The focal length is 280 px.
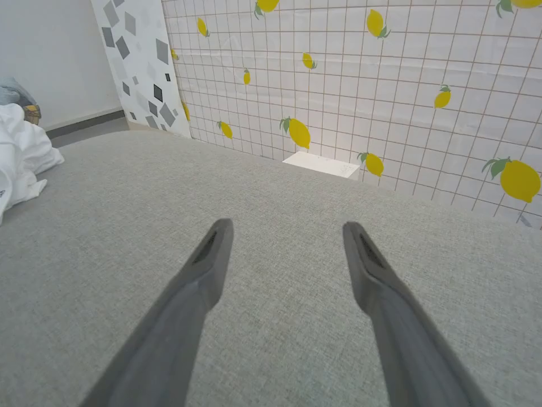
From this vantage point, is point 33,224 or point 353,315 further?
point 33,224

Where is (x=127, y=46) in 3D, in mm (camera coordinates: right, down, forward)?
(-624, -681, 1193)

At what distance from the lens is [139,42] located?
1.133 metres

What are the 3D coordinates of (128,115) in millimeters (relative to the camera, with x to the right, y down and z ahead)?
(-753, -468, 1469)

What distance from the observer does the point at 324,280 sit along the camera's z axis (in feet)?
0.588

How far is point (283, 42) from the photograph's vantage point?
2.549 feet

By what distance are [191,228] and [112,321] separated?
0.292 feet

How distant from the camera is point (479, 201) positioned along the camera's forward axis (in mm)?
659

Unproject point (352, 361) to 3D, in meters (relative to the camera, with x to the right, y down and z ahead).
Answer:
(0.040, 0.078, 0.135)

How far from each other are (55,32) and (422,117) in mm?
1820

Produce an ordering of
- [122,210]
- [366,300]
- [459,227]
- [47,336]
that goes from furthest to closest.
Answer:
[122,210] → [459,227] → [47,336] → [366,300]

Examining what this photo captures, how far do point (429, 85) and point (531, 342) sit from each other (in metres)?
0.628

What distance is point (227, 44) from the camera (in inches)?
35.01

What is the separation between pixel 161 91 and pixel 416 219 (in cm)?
124.6

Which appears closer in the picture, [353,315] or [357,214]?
[353,315]

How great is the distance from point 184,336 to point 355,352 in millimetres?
103

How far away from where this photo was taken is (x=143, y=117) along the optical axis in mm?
1398

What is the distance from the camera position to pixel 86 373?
0.139 meters

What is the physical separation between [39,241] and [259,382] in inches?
8.73

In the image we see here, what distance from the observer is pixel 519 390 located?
0.119m

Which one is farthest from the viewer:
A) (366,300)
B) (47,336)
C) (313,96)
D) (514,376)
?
(313,96)

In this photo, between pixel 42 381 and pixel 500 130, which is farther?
pixel 500 130

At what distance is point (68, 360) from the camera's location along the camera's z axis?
0.476ft
